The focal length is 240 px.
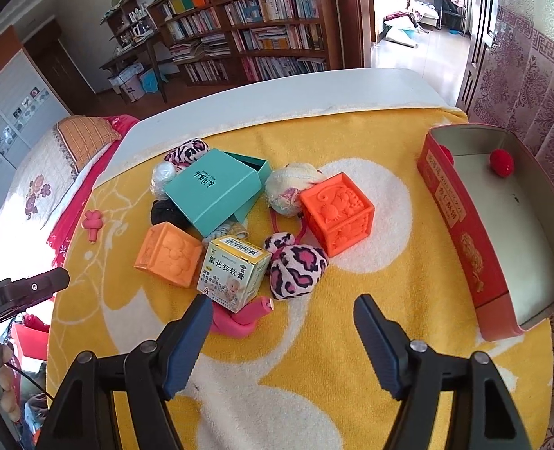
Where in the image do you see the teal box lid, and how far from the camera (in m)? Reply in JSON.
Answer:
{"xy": [213, 191], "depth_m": 0.242}

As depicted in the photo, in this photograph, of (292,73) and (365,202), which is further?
(292,73)

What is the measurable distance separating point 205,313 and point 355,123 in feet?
1.12

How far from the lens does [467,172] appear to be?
0.24 metres

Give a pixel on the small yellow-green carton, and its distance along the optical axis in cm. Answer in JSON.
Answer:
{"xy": [235, 271], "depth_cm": 19.2}

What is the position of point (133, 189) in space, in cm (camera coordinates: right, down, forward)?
(-27.0, -6.9, 39.3)

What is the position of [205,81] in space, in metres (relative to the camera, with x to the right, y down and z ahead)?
(-0.697, -1.409, 1.993)

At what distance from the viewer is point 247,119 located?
0.39 meters

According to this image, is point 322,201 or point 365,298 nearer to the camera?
point 365,298

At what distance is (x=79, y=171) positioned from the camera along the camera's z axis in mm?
973

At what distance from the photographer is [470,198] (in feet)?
0.55

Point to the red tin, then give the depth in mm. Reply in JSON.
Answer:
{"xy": [468, 238], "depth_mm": 179}

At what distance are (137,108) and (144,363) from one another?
9.997 feet

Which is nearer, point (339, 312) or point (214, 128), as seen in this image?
point (339, 312)

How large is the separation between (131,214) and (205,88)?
6.936 ft

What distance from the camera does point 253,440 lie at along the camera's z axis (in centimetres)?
15.8

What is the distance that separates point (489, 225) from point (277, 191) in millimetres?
254

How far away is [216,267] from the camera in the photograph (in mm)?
198

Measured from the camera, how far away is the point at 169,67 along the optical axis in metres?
2.19

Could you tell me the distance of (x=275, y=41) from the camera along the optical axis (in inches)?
52.96
